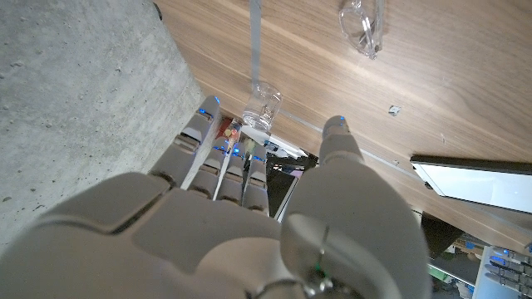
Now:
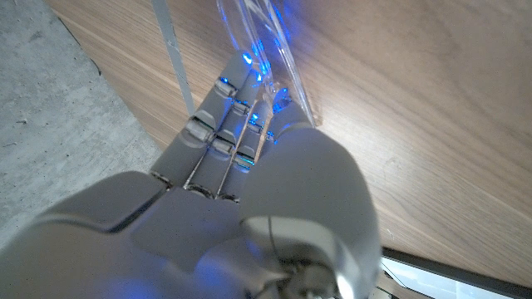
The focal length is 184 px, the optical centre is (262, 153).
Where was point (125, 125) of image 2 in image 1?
[179, 72]
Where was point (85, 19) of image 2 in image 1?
out of view
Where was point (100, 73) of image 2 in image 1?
[161, 17]
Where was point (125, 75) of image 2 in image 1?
[189, 14]
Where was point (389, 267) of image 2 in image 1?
[430, 174]
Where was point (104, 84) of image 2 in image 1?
[163, 29]
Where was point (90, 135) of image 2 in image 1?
[157, 82]
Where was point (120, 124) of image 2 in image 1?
[176, 71]
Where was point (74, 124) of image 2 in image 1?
[147, 71]
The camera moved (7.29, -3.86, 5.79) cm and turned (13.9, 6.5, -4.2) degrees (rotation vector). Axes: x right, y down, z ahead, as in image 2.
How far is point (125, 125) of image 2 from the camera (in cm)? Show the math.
Match in image 1: (179, 72)
Lens distortion: small, but non-square pixels can throw off triangulation
Estimated depth ≈ 49.1 cm
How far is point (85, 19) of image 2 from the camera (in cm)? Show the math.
Match in image 1: out of view, so can't triangulate
Estimated depth ≈ 23.9 cm
